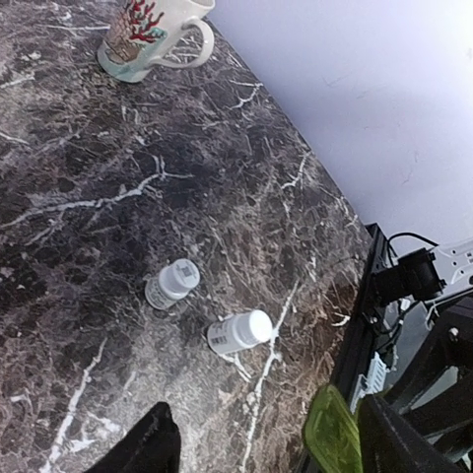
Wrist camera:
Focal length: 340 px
* **forward end effector travel left to the cream mug (cm):** 30.3
* **the small white bottle at (177, 278) forward separation from fingertips along the gripper's axis (cm):** 15.8
* **fingers-to-cream mug vertical offset, gripper frame (cm):** 17.1 up
* **the small white bottle at (177, 278) left-right offset from the gripper axis (cm):** 6.9 left
